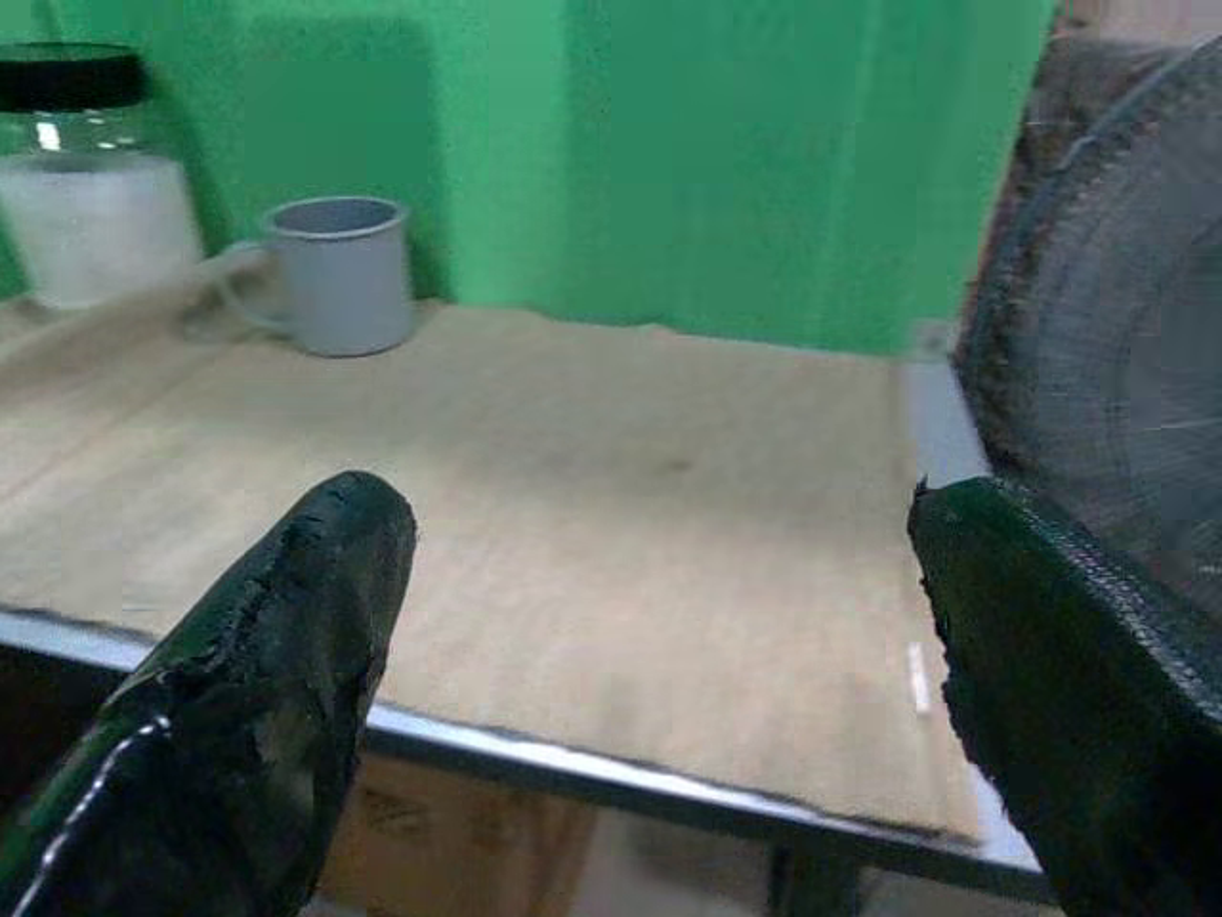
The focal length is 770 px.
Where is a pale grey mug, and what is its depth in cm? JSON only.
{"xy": [337, 247], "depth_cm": 45.8}
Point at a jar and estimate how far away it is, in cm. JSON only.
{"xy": [96, 201], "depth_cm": 48.7}
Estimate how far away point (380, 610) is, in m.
0.090
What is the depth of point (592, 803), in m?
0.249
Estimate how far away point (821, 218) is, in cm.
47.3
